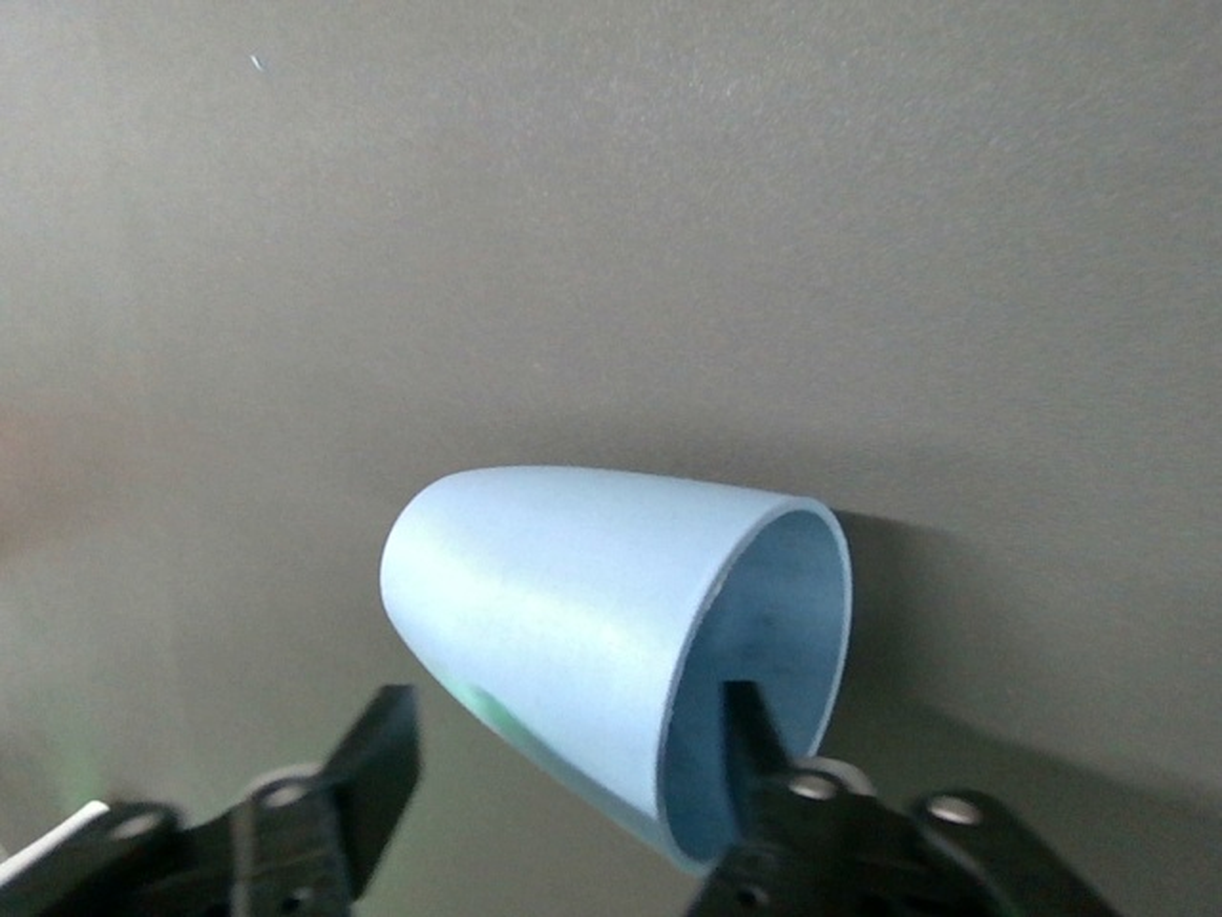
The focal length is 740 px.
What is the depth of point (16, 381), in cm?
51.2
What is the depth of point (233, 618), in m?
0.372
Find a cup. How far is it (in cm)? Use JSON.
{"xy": [583, 602], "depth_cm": 13.6}
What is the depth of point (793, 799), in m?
0.110
